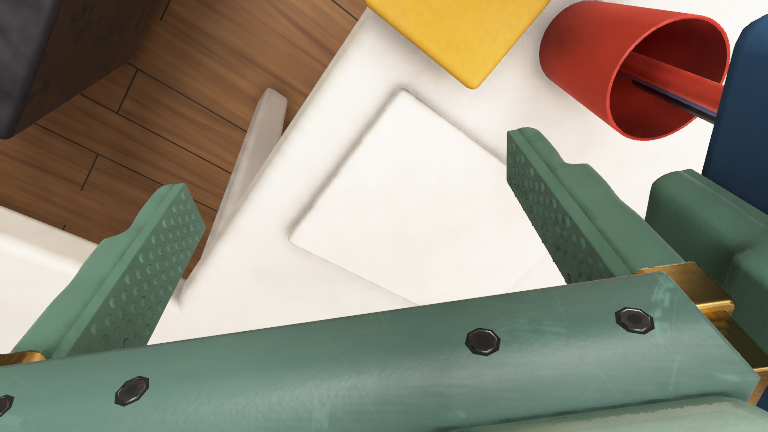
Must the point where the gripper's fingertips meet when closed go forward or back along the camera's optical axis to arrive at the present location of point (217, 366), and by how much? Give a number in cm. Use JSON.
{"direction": "back", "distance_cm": 8.9}

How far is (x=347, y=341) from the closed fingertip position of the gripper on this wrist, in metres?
0.094

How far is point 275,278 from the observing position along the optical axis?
1.463 feet

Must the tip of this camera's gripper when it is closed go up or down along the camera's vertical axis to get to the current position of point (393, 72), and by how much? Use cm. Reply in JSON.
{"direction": "up", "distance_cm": 10.3}

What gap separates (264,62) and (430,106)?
788 mm

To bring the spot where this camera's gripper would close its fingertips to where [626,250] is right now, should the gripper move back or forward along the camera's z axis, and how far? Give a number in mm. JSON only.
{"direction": "back", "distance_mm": 65}

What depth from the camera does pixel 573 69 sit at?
0.973 feet

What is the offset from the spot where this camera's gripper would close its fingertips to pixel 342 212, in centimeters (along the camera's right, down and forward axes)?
(-2.6, 0.9, 24.4)

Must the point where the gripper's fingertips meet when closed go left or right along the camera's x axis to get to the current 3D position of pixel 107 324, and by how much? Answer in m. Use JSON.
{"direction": "left", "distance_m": 0.053}

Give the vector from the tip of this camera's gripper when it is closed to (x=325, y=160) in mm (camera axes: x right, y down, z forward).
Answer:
(-39, -37, 228)

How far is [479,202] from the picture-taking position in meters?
0.409

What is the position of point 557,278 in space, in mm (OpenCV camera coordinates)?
(202, 73, 498)

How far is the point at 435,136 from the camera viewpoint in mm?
366

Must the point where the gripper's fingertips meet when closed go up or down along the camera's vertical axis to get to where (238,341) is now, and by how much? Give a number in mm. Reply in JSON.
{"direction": "down", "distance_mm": 32}

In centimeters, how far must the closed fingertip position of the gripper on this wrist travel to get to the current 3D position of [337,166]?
23.7

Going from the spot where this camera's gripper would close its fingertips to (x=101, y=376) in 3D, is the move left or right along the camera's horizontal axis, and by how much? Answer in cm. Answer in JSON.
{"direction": "left", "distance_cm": 3.0}

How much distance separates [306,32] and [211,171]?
0.450 m

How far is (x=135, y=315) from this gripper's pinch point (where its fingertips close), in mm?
76

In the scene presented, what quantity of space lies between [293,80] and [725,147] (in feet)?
3.479

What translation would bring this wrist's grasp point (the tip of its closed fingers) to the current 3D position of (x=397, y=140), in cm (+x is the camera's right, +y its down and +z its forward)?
(2.4, -5.2, 21.1)
